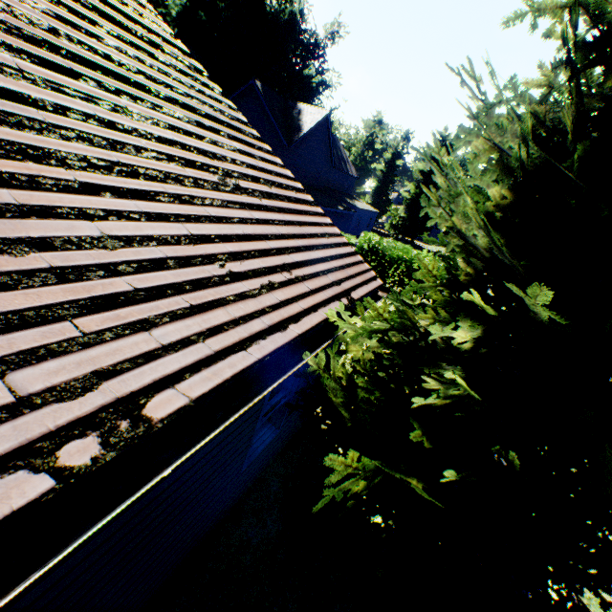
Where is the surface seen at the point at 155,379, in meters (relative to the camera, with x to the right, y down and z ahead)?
(-0.88, 0.43, 1.79)

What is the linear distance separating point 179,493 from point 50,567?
6.38 ft

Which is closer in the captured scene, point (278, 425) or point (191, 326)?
point (191, 326)

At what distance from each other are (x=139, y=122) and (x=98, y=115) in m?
0.36

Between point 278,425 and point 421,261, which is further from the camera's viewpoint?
point 278,425

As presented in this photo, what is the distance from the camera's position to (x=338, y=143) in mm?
44781

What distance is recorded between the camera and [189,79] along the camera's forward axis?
11.6ft

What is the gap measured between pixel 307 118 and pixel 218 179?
32.1 metres

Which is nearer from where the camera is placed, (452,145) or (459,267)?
(459,267)

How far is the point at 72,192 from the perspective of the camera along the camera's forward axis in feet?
6.11

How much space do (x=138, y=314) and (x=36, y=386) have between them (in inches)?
24.4

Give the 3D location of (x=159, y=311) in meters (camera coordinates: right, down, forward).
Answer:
(-0.95, 0.03, 1.99)

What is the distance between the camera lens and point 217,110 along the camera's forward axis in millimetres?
3758

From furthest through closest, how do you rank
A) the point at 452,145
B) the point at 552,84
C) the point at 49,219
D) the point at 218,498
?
the point at 452,145
the point at 218,498
the point at 552,84
the point at 49,219

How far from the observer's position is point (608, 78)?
206 centimetres

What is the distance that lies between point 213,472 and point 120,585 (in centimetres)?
113

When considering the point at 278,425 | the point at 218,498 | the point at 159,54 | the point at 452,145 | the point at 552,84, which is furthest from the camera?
the point at 452,145

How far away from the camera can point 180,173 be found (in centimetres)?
272

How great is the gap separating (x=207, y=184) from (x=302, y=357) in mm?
1963

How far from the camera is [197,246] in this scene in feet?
8.23

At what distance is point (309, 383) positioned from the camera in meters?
4.21

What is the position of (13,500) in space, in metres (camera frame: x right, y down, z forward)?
(-1.12, 0.74, 1.17)

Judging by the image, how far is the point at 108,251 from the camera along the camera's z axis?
6.20 feet
